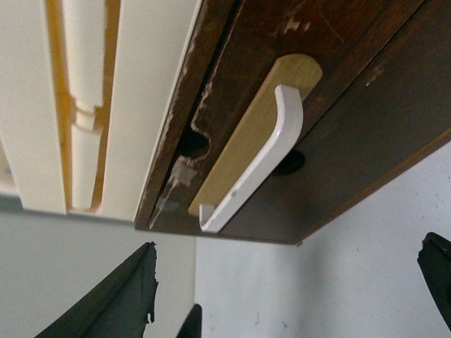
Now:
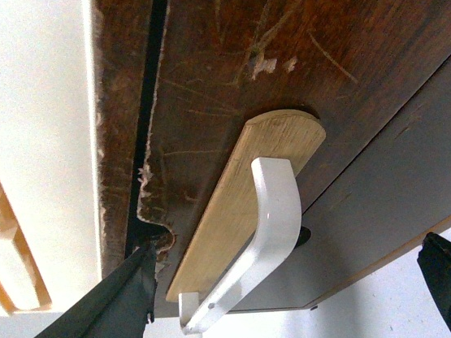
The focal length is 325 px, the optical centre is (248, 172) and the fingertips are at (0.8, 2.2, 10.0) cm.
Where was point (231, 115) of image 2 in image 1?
[268, 54]
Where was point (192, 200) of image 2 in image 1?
[230, 115]
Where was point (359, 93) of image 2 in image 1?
[344, 49]
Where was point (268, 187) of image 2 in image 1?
[285, 103]
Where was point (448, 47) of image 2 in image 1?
[396, 26]
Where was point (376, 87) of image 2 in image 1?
[354, 46]
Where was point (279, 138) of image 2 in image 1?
[294, 72]
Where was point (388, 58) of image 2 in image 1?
[361, 29]
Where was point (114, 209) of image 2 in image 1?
[179, 116]
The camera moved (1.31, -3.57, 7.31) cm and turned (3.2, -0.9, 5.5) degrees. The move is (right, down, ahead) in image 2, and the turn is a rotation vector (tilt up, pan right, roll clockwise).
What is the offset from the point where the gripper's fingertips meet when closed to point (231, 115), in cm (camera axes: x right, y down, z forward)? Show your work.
In image 1: (268, 54)
Lens distortion: small
Without the rotation = (268, 54) rotated by (-3.2, 0.9, -5.5) degrees = (262, 72)
Parallax in y = 72 − 115 = -43 px
Pixels from centre = 72 − 172 = -100 px
Depth = (focal length × move down − pixels from centre × move ahead) ÷ parallax = (325 × (-3.57) − (-100) × 7.31) ÷ (-43) = (-1160.25 − (-731)) ÷ (-43) = -429.25 ÷ (-43) = 10.0 cm
Right of the camera = (x − centre x) × depth ÷ focal length = (231 − 248) × 10.0 ÷ 325 = -0.5 cm
Down from the camera = (y − centre y) × depth ÷ focal length = (115 − 172) × 10.0 ÷ 325 = -1.8 cm
From the fingertips = (right, down, depth) − fingertips = (-0.5, -1.8, 10.0) − (0.8, 2.2, 10.0) = (-1.3, -4.0, 0.0) cm
Would closing now pinch that exact spot? no
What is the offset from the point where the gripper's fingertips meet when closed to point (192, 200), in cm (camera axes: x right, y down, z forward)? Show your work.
In image 1: (230, 115)
Lens distortion: small
Without the rotation = (230, 115) rotated by (-3.2, 0.9, -5.5) degrees = (231, 135)
Parallax in y = 135 − 200 = -65 px
Pixels from centre = 135 − 172 = -37 px
Depth = (focal length × move down − pixels from centre × move ahead) ÷ parallax = (325 × (-3.57) − (-37) × 7.31) ÷ (-65) = (-1160.25 − (-270.47)) ÷ (-65) = -889.78 ÷ (-65) = 13.7 cm
Right of the camera = (x − centre x) × depth ÷ focal length = (192 − 248) × 13.7 ÷ 325 = -2.4 cm
Down from the camera = (y − centre y) × depth ÷ focal length = (200 − 172) × 13.7 ÷ 325 = 1.2 cm
From the fingertips = (right, down, depth) − fingertips = (-2.4, 1.2, 13.7) − (0.8, 2.2, 10.0) = (-3.2, -1.0, 3.7) cm
Would closing now pinch that exact spot? no
